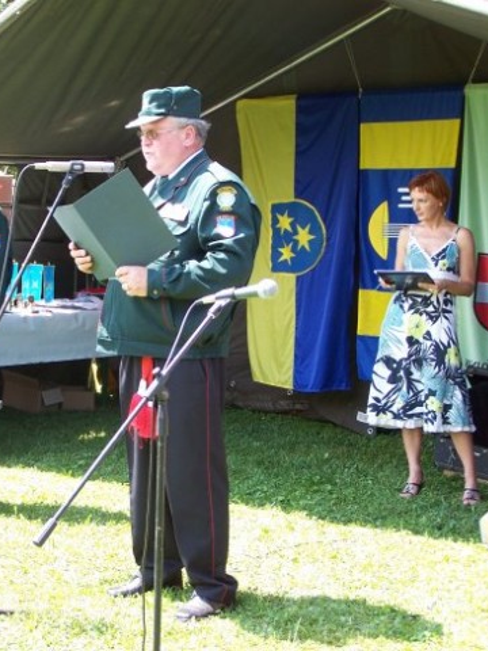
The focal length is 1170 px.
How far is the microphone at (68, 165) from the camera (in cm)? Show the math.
Edge pixels: (32, 166), (115, 167)
Actual size across the view ≈ 26.4 cm
Size in the image = √((115 − 32)² + (167 − 166)²) = 83 px
Depth = focal length × actual size / size in the image = 1170 × 26.4 / 83 = 372.1 cm
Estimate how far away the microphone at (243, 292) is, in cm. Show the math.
Edge pixels: (202, 303), (277, 283)
Actual size across the view ≈ 18.6 cm
Size in the image = √((277 − 202)² + (303 − 283)²) = 78 px
Depth = focal length × actual size / size in the image = 1170 × 18.6 / 78 = 279.0 cm
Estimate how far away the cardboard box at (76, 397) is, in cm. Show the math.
Edge pixels: (62, 398), (95, 398)
Actual size across the view ≈ 24.9 cm
Size in the image = 95 − 62 = 33 px
Depth = focal length × actual size / size in the image = 1170 × 24.9 / 33 = 882.8 cm
